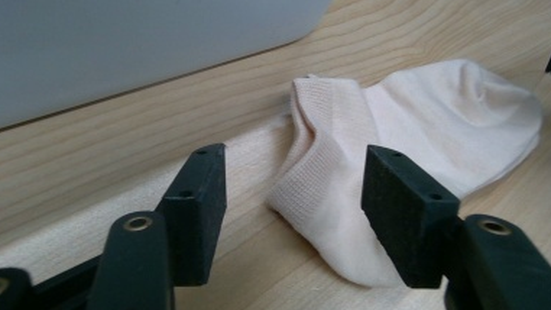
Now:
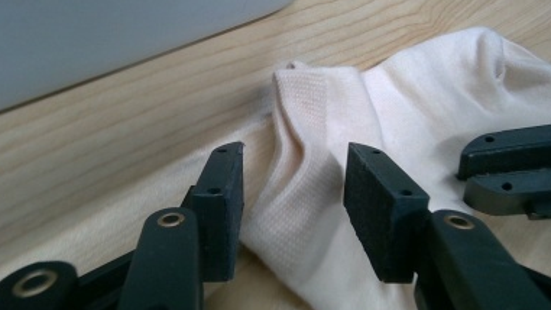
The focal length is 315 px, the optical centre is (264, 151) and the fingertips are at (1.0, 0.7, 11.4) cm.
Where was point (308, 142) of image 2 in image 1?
[319, 128]
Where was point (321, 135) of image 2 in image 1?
[329, 128]
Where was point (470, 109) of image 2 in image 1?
[457, 119]
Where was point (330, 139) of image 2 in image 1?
[335, 132]
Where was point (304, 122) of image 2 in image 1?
[315, 116]
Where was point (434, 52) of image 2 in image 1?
[424, 75]
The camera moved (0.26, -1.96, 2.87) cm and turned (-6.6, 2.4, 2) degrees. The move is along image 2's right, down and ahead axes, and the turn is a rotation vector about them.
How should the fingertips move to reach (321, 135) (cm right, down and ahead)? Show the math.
Match in image 1: (329, 128)
Lens distortion: small
Without the rotation = (329, 128) rotated by (6.6, -2.4, -2) degrees = (315, 89)
Shift in y = 89 - 135 = -46 px
Pixels from centre = 89 - 151 = -62 px
Depth = (focal length * move down - pixels from centre * move ahead) / shift = (315 * (-1.96) - (-62) * 2.87) / (-46) = (-617.4 - (-177.94)) / (-46) = -439.46 / (-46) = 9.6 cm
Right of the camera = (x - centre x) * depth / focal length = (321 - 264) * 9.6 / 315 = 1.7 cm
Down from the camera = (y - centre y) * depth / focal length = (135 - 151) * 9.6 / 315 = -0.5 cm
Offset = (right, down, depth) - fingertips = (1.7, -0.5, 9.6) - (1.0, 0.7, 11.4) = (0.7, -1.2, -1.8) cm
Between the fingers? maybe
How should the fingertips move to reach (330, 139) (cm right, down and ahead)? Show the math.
Match in image 1: (335, 132)
Lens distortion: small
Without the rotation = (335, 132) rotated by (6.6, -2.4, -2) degrees = (321, 93)
Shift in y = 93 - 139 = -46 px
Pixels from centre = 93 - 151 = -58 px
Depth = (focal length * move down - pixels from centre * move ahead) / shift = (315 * (-1.96) - (-58) * 2.87) / (-46) = (-617.4 - (-166.46)) / (-46) = -450.94 / (-46) = 9.8 cm
Right of the camera = (x - centre x) * depth / focal length = (330 - 264) * 9.8 / 315 = 2.1 cm
Down from the camera = (y - centre y) * depth / focal length = (139 - 151) * 9.8 / 315 = -0.4 cm
Offset = (right, down, depth) - fingertips = (2.1, -0.4, 9.8) - (1.0, 0.7, 11.4) = (1.1, -1.1, -1.6) cm
Between the fingers? maybe
